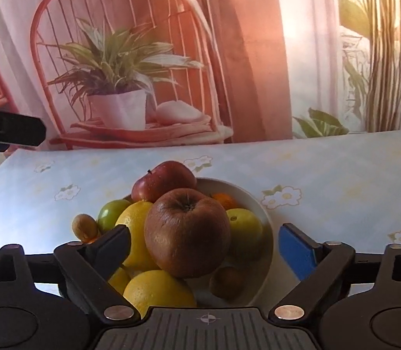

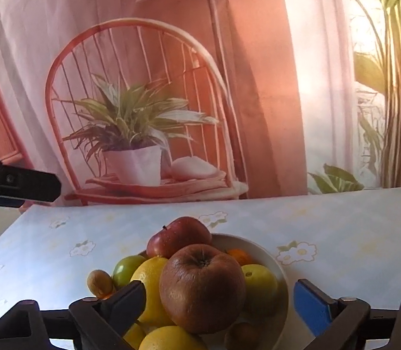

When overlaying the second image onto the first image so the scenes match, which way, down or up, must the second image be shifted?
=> Up
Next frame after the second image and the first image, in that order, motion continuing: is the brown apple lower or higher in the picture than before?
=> Higher
